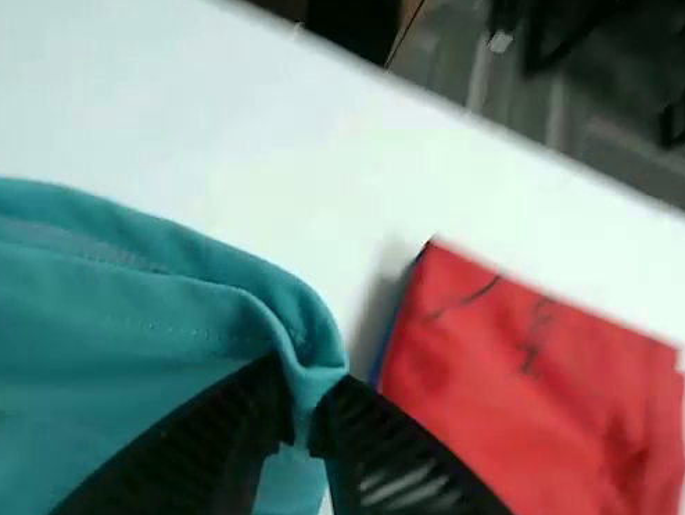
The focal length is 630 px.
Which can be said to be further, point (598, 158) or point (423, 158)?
point (598, 158)

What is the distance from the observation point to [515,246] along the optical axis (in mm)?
433

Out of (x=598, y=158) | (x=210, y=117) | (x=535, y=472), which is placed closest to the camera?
(x=535, y=472)

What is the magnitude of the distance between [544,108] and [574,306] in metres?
1.447

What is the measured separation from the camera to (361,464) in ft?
0.324

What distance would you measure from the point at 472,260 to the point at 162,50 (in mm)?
243

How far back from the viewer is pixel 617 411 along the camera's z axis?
349 millimetres

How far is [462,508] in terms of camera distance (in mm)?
89

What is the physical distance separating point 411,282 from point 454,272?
1.04 inches

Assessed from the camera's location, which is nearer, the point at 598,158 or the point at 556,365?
the point at 556,365

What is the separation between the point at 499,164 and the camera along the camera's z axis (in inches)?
18.41

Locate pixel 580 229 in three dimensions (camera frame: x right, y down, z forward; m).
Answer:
(0.169, -0.020, 0.462)

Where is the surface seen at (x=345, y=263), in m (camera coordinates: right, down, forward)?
(0.002, 0.003, 0.382)

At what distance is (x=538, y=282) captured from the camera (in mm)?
424

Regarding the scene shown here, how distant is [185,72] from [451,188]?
195 mm

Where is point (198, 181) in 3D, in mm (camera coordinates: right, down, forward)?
(-87, -46, 377)

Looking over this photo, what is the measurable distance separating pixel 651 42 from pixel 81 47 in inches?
80.33

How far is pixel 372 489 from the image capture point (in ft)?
0.305

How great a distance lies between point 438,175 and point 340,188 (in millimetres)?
76

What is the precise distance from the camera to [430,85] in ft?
5.258

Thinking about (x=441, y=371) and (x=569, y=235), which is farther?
(x=569, y=235)

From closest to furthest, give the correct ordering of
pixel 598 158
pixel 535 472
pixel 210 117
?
1. pixel 535 472
2. pixel 210 117
3. pixel 598 158

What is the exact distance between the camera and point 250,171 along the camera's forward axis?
1.287 feet
